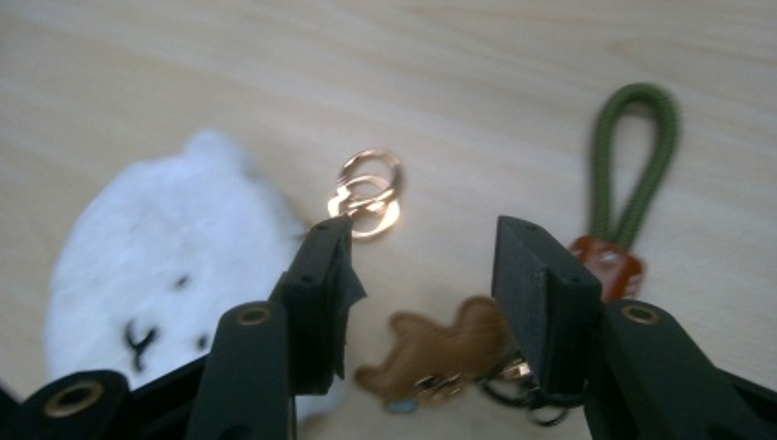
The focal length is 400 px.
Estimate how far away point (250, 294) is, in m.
0.147
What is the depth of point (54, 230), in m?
0.216
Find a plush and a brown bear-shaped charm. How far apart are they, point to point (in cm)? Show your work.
Plush: pixel (165, 266), depth ≈ 16.6 cm
Brown bear-shaped charm: pixel (440, 352), depth ≈ 14.4 cm
Offset in the image plane ≈ 11.6 cm
Depth offset = 16.6 - 14.4 = 2.2 cm
Distance = sqrt(offset in the image plane^2 + depth offset^2) = sqrt(11.6^2 + 2.2^2) = 11.8 cm
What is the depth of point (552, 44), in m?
0.181
